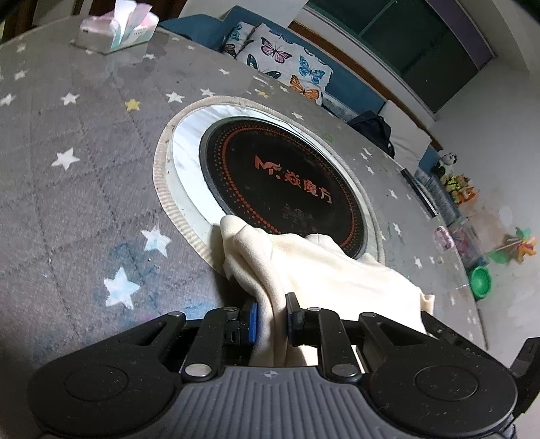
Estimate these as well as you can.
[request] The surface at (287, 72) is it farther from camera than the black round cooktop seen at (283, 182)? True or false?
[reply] true
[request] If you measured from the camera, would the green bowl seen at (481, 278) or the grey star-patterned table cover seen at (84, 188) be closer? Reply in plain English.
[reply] Between the green bowl seen at (481, 278) and the grey star-patterned table cover seen at (84, 188), the one more in the foreground is the grey star-patterned table cover.
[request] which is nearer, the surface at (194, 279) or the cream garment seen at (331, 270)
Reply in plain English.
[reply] The nearer to the camera, of the surface at (194, 279) and the cream garment seen at (331, 270), is the surface at (194, 279).
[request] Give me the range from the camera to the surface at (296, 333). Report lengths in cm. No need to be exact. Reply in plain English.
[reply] From where the picture was taken, the surface at (296, 333) is about 11 cm away.
